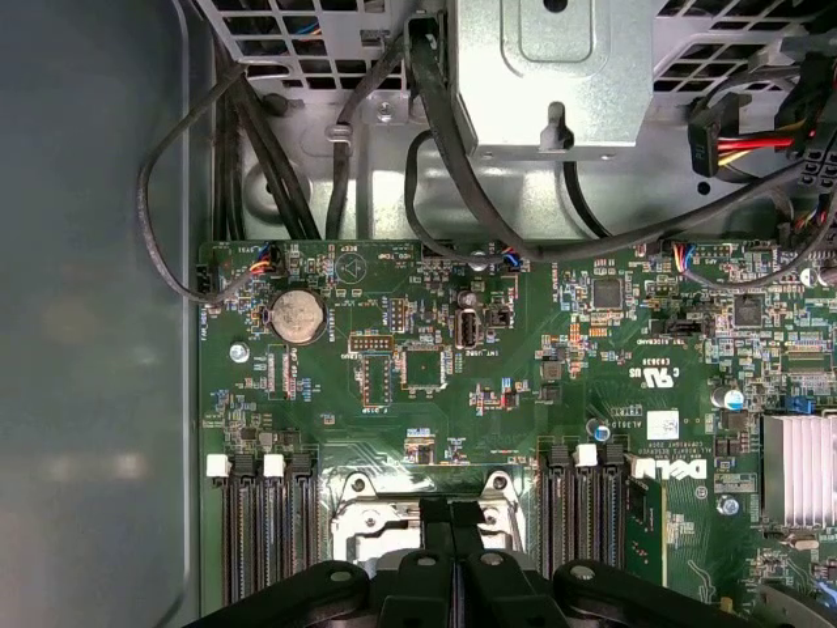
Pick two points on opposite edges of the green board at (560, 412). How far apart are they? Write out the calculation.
Physical size ~ 22.7 cm
Opposite edges: (200, 367), (759, 438)
Size in the image = sqrt((759 - 200)**2 + (438 - 367)**2) = 563 px
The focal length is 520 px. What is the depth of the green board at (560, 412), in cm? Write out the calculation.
Depth = focal length * physical size / size in the image = 520 * 22.7 / 563 = 21.0 cm
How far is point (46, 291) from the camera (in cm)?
12.3
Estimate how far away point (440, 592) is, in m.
0.095
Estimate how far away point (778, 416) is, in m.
0.201
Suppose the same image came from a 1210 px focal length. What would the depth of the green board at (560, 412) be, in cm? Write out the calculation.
Depth = focal length * physical size / size in the image = 1210 * 22.7 / 563 = 48.8 cm
